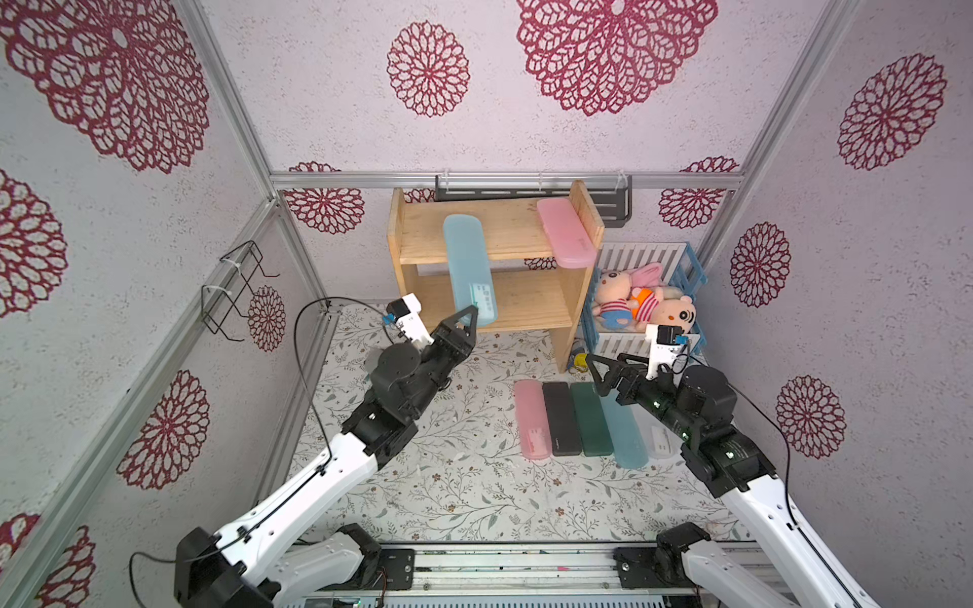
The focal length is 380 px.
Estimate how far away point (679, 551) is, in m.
0.64
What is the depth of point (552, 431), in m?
0.93
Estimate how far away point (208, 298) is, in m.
0.72
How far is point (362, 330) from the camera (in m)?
1.17
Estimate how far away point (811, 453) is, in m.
0.79
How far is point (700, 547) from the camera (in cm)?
63.8
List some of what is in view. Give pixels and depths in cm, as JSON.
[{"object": "dark grey pencil case", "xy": [565, 435], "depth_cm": 93.2}, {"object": "pink rabbit plush doll", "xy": [614, 289], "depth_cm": 107.0}]
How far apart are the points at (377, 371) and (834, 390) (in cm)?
86.4
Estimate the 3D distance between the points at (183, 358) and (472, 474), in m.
0.62
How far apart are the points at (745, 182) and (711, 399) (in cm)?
73.4
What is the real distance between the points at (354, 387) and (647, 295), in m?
0.86
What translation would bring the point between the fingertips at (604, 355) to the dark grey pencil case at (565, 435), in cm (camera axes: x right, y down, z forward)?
-2.5, 20.8, 22.5
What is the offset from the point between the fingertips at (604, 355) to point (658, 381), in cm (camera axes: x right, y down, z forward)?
5.5, 3.6, -9.8
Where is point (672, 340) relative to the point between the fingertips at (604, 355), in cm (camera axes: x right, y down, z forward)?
6.9, -3.0, -11.7
